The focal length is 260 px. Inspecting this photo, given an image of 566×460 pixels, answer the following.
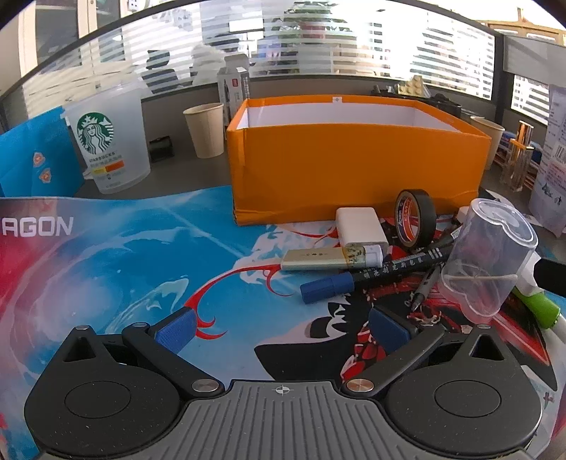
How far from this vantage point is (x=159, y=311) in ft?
0.63

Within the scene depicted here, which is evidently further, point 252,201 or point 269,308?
point 252,201

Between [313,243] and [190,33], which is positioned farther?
[190,33]

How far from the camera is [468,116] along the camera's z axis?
44.2 centimetres

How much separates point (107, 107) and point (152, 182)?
0.15 metres

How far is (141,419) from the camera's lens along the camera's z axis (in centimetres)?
4.3

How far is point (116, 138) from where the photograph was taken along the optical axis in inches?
13.17

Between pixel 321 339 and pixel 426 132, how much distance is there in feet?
0.69

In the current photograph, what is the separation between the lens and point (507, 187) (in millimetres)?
341

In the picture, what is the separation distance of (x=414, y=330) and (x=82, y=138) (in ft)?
1.57

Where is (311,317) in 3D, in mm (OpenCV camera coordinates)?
(20, 53, 185)

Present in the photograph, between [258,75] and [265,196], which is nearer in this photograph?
[265,196]

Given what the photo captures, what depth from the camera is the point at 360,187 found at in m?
0.25

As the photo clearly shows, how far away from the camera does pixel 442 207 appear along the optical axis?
0.875 ft

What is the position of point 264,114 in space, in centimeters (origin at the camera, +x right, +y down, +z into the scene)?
(-3.1, -20.2, 37.5)

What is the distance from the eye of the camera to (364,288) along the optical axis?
0.20 metres

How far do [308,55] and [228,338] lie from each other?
54.2 centimetres

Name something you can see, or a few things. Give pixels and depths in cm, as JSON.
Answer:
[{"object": "blue-capped marker", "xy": [375, 276], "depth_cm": 19.0}, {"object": "bright mat", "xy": [124, 255], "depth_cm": 25.0}, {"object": "white charger block", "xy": [359, 225], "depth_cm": 23.2}, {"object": "gold lighter", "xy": [320, 260], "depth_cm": 20.8}]
